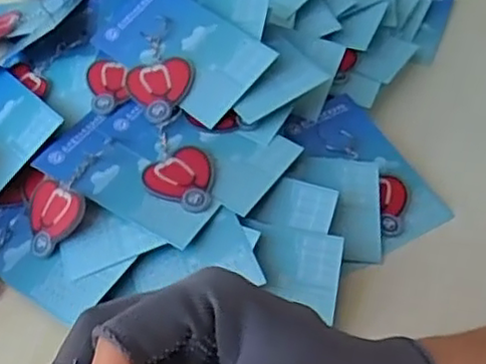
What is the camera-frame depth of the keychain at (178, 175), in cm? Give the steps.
Edge pixels: (141, 179), (214, 179)
Actual size across the line of sight ≈ 5.0 cm
Apparent size = 214 - 141 = 73 px
Focal length ≈ 660 px
Distance = focal length * actual size / apparent size = 660 * 5.0 / 73 = 45.2 cm
